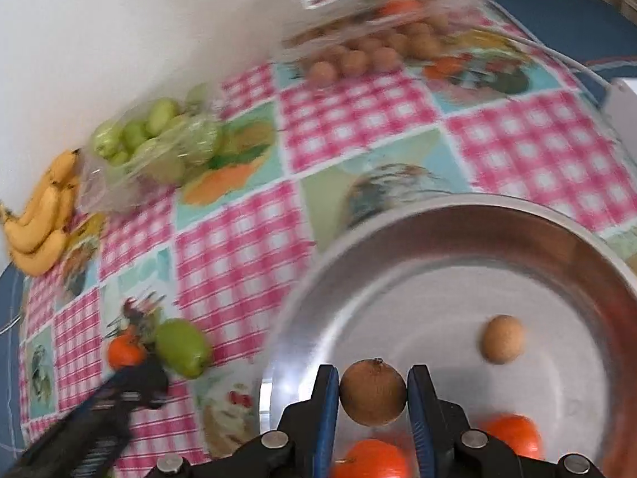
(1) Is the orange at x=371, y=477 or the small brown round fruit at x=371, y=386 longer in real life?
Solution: the orange
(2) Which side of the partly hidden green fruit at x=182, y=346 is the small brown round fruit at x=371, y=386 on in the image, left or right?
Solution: right
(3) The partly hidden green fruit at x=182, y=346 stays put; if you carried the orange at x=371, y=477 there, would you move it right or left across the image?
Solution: left
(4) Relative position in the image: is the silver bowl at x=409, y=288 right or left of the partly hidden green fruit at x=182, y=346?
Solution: right
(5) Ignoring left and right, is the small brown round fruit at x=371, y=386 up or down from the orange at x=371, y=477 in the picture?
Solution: up
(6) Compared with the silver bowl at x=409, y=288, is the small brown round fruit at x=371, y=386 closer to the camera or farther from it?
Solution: closer
